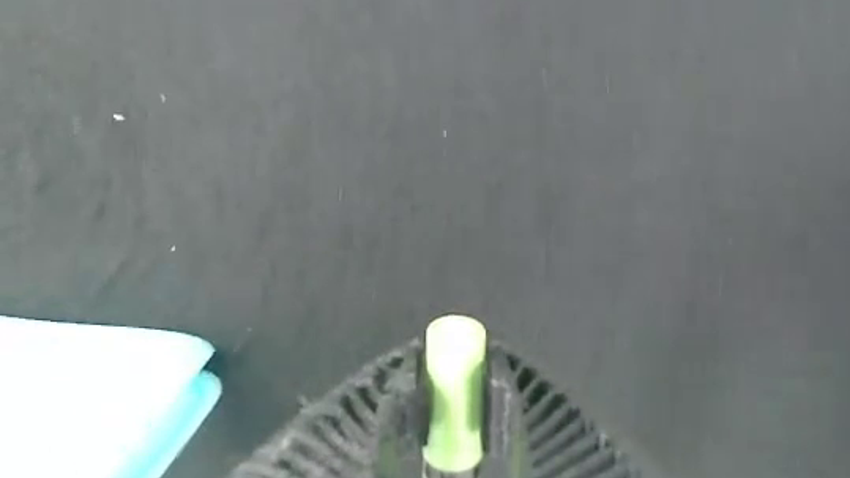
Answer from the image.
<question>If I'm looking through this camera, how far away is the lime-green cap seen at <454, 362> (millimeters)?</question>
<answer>124mm</answer>
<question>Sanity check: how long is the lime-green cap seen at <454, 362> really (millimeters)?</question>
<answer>29mm</answer>
